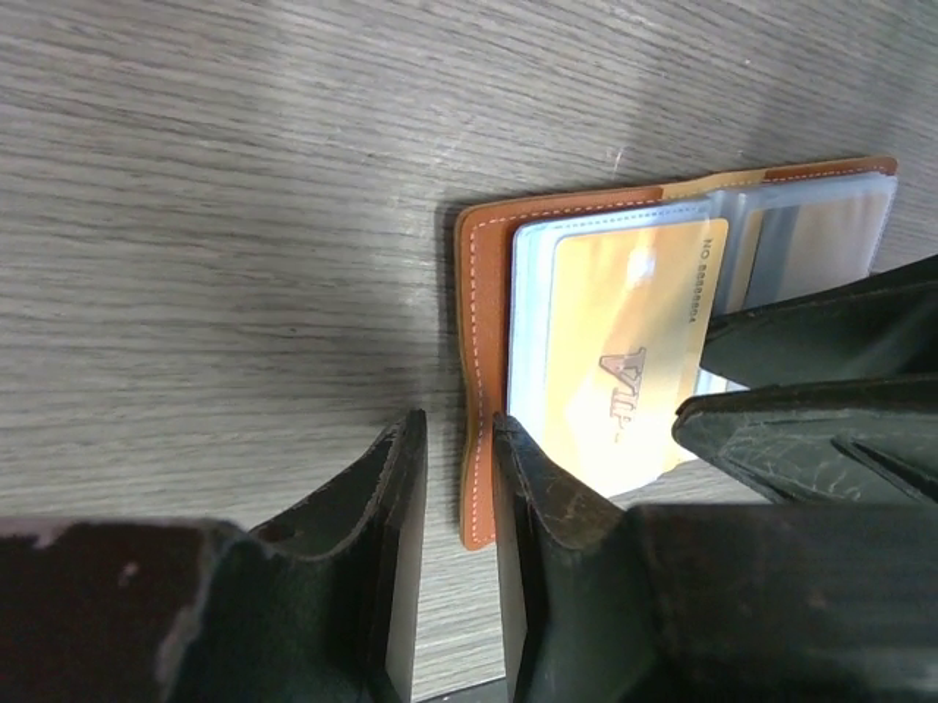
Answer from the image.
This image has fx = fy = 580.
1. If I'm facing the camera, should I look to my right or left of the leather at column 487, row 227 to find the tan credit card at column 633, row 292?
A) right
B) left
B) left
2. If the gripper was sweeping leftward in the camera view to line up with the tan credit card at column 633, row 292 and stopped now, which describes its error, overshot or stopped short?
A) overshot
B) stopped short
A) overshot
